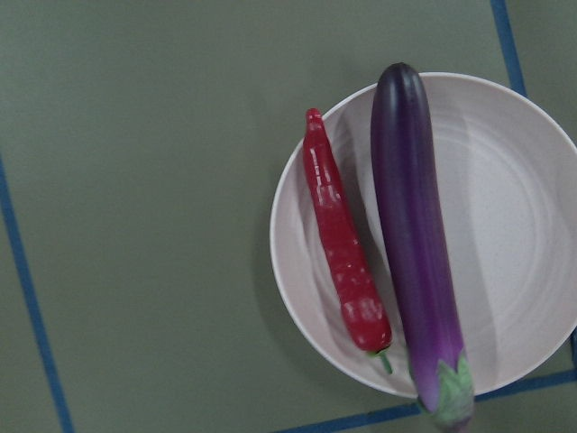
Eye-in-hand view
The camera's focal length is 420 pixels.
Q1. Check which of the surface at (416, 211) and the surface at (207, 249) is farther from the camera.
A1. The surface at (207, 249).

Q2. What's the z-distance of the surface at (485, 329) from the camera? No need to be exact.
A2. 304 millimetres.

Q3. How far from the camera would you say the surface at (489, 408) is? No need to be exact.
A3. 317 millimetres.

Q4. how far the surface at (298, 68) from the surface at (207, 249)
No need to be exact.
A4. 154 millimetres.

